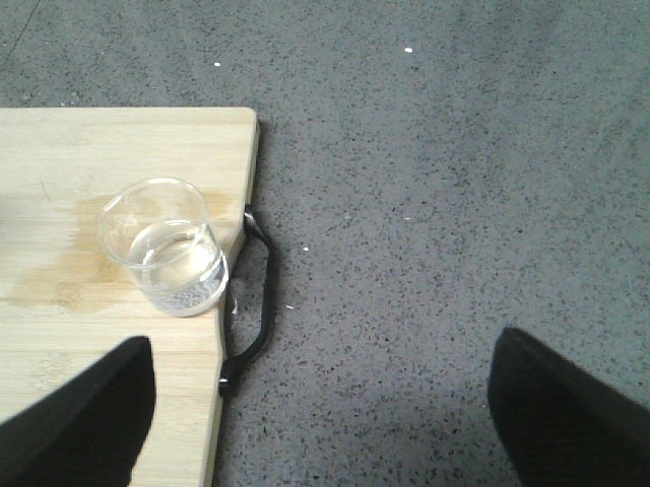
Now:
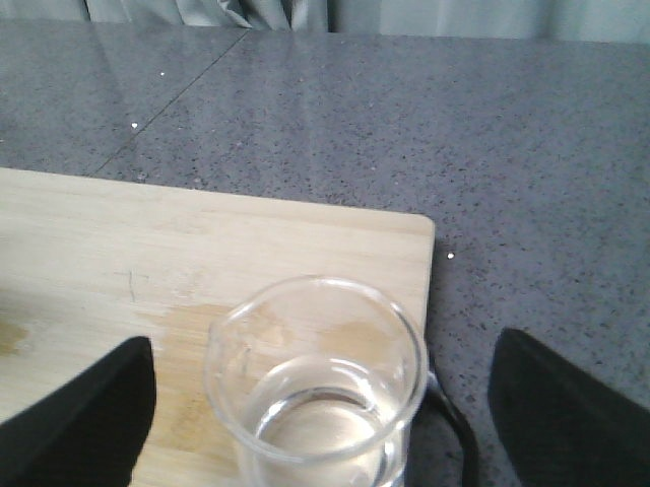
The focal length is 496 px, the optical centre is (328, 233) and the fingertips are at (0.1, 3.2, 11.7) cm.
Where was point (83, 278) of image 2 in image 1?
[9, 191]
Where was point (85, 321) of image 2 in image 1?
[21, 220]
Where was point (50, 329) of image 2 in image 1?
out of view
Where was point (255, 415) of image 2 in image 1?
[137, 256]
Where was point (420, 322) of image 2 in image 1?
[243, 185]
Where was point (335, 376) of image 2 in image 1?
[176, 229]
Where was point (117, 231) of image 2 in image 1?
[22, 152]
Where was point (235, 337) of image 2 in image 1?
[112, 218]
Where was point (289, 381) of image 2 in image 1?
[152, 236]
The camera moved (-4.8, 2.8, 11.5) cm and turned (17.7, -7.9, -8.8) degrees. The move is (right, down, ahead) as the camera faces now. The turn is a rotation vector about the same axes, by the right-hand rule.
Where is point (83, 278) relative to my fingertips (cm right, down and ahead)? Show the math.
In image 1: (9, 191)
Lens distortion: small, but the shift is too small to rely on once the turn is undone
Depth: about 22.0 cm
Right of the camera = (x - centre x) * depth / focal length = (83 - 328) * 22.0 / 496 = -10.9 cm
Down from the camera = (y - centre y) * depth / focal length = (278 - 233) * 22.0 / 496 = 2.0 cm
Offset = (right, down, depth) - fingertips = (-10.9, 2.0, 22.0) - (0.1, 3.2, 11.7) = (-11.0, -1.2, 10.3) cm
Between the fingers? no
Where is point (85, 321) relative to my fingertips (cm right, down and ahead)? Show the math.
In image 1: (21, 220)
Lens distortion: small, but the shift is too small to rely on once the turn is undone
Depth: about 20.0 cm
Right of the camera = (x - centre x) * depth / focal length = (85 - 328) * 20.0 / 496 = -9.8 cm
Down from the camera = (y - centre y) * depth / focal length = (321 - 233) * 20.0 / 496 = 3.5 cm
Offset = (right, down, depth) - fingertips = (-9.8, 3.5, 20.0) - (0.1, 3.2, 11.7) = (-9.9, 0.3, 8.3) cm
Between the fingers? no
